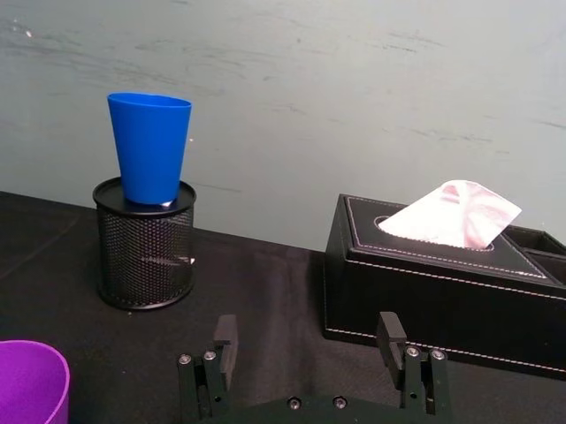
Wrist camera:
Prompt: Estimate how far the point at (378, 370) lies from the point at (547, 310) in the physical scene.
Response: 14.4 cm

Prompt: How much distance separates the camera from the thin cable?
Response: not visible

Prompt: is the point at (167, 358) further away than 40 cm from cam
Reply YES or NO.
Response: NO

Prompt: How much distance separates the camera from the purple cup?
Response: 18.8 cm

